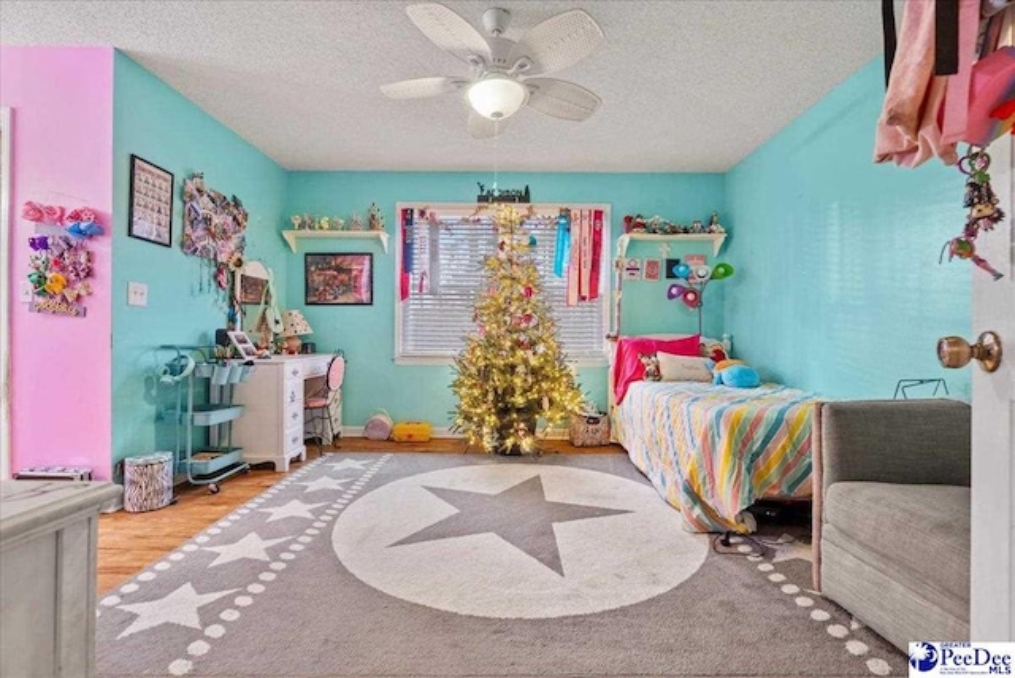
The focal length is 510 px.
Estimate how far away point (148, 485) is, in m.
2.762
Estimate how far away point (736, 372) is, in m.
3.488
